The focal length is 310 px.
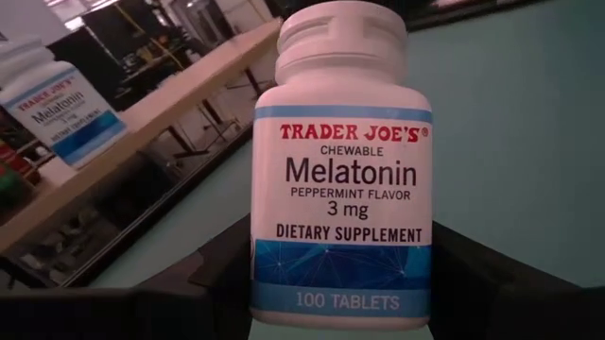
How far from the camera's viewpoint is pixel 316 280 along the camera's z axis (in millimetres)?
79

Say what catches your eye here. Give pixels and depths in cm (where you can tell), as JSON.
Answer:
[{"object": "white bottle", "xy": [342, 179], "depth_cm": 8.0}, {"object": "shelf", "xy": [142, 118]}]

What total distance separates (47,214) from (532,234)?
31.6 cm

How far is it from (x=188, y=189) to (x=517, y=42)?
0.485 meters

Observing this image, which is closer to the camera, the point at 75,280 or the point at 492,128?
the point at 492,128

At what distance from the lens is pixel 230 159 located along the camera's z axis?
50.5 centimetres

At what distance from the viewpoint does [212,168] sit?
1.645 ft

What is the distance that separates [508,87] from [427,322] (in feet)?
1.016

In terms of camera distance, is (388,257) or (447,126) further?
(447,126)

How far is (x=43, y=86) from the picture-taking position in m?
0.196

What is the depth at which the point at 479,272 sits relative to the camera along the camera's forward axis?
6.3cm

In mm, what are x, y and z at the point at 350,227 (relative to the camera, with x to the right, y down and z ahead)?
(12, 14, 80)

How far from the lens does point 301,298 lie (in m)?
0.079

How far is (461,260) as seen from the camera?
6.9 centimetres

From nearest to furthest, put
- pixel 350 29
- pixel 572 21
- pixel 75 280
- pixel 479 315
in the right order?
1. pixel 479 315
2. pixel 350 29
3. pixel 572 21
4. pixel 75 280

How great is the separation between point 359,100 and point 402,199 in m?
0.029

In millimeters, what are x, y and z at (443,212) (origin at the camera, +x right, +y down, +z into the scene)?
(104, 29, 228)

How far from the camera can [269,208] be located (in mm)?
82
